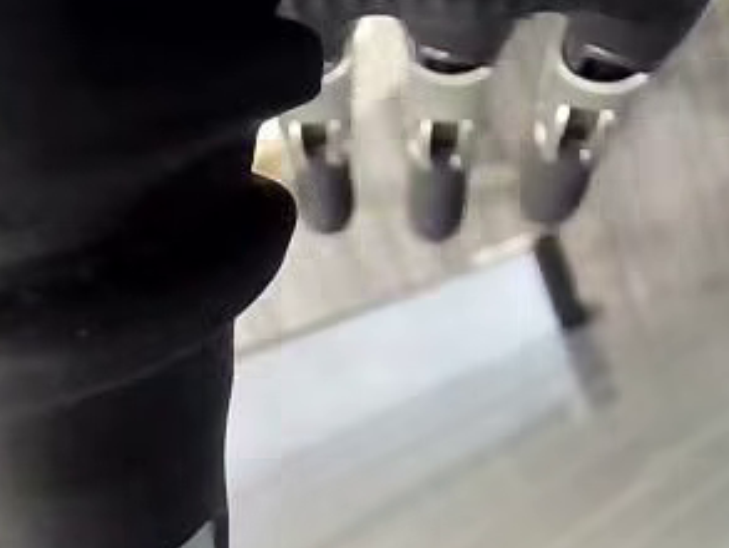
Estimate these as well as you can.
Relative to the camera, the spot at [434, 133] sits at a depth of 0.17 meters.
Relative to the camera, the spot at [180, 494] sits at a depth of 0.07 meters.
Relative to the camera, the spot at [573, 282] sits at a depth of 0.93 meters.
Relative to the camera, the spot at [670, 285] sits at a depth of 0.84 meters.
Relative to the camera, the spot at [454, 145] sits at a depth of 0.17 meters.
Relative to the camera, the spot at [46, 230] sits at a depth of 0.05 meters.
